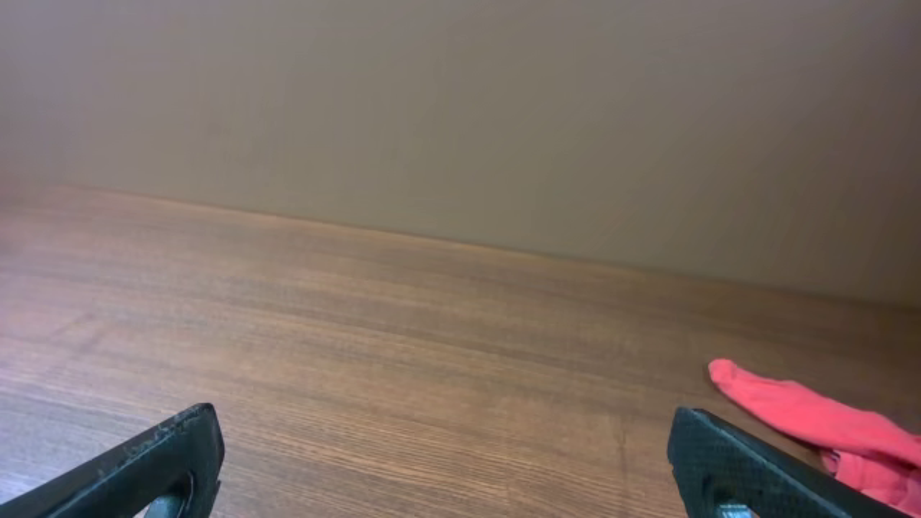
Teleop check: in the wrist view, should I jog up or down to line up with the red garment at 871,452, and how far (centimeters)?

down 18.6 centimetres

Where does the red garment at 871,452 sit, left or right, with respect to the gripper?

right

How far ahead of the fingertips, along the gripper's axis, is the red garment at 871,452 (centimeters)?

~16.8 centimetres

